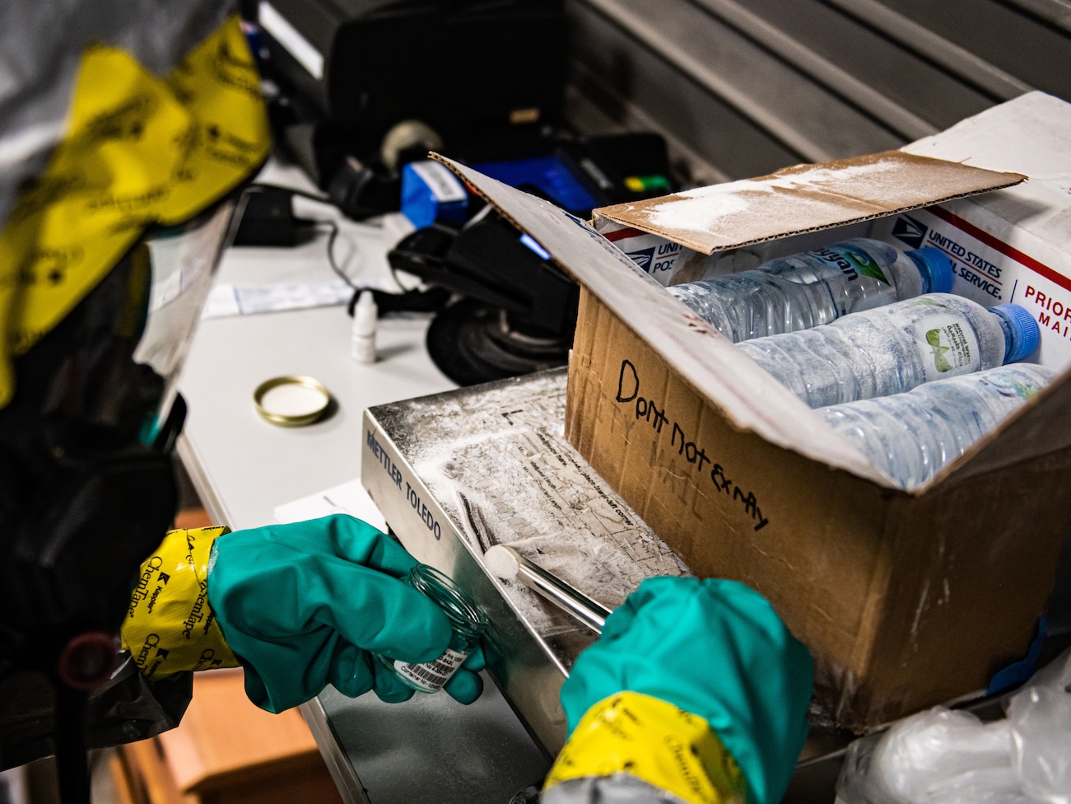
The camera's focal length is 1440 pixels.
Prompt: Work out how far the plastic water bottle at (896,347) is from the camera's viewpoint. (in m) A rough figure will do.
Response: Somewhere near 0.78m.

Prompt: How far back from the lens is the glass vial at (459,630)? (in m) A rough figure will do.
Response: 0.77m from the camera.

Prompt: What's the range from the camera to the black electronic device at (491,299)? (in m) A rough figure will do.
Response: It's roughly 1.10m from the lens.

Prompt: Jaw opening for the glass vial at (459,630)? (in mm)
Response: That'd be about 50mm.

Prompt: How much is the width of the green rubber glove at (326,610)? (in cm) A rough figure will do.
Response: Approximately 11cm.

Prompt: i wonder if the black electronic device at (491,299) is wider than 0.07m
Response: yep

